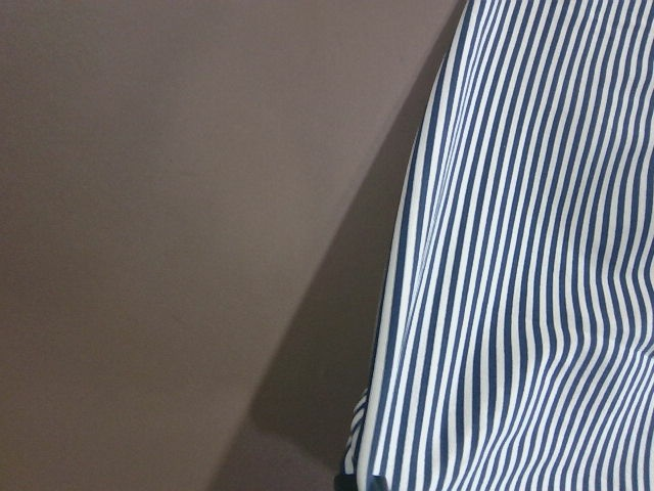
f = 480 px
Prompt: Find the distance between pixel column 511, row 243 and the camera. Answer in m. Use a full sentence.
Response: In camera coordinates, pixel column 511, row 243 has a depth of 0.232 m.

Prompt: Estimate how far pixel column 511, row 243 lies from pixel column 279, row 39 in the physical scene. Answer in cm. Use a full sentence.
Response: Between pixel column 279, row 39 and pixel column 511, row 243, the distance is 15.3 cm.

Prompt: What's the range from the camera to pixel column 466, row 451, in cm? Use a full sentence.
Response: The depth of pixel column 466, row 451 is 20.6 cm.

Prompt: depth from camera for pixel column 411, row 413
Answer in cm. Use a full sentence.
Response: Measured from the camera, pixel column 411, row 413 is 20.8 cm away.

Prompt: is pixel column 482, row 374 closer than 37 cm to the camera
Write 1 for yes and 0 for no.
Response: 1

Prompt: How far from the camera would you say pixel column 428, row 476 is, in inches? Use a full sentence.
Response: In this image, the depth of pixel column 428, row 476 is roughly 7.9 in.

